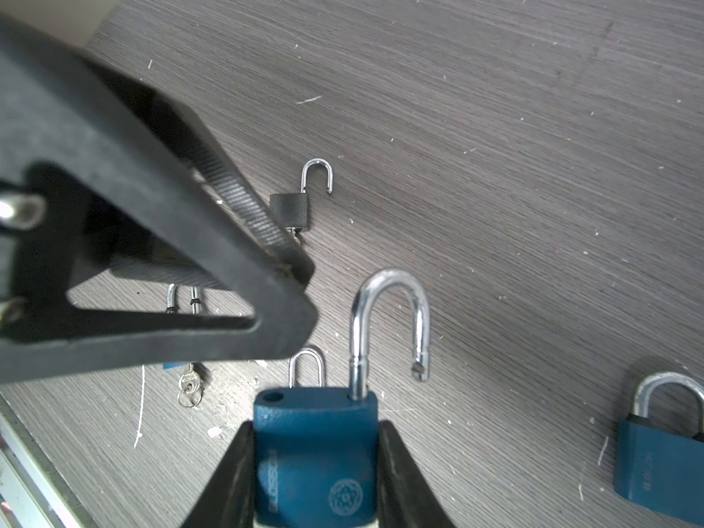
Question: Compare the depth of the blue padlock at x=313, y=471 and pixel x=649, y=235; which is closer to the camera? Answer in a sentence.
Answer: Between the blue padlock at x=313, y=471 and pixel x=649, y=235, the one that comes first in depth is the blue padlock at x=313, y=471.

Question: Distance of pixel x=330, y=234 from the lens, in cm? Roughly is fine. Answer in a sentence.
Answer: From the lens, pixel x=330, y=234 is about 24cm away.

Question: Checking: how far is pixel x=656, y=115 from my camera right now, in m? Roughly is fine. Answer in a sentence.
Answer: Pixel x=656, y=115 appears at a camera distance of 0.23m.

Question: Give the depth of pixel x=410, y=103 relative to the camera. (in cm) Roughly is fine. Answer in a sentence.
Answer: In camera coordinates, pixel x=410, y=103 has a depth of 25cm.

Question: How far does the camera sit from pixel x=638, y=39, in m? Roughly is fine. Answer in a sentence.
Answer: Pixel x=638, y=39 sits 0.24m from the camera.

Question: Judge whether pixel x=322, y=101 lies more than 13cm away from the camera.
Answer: yes

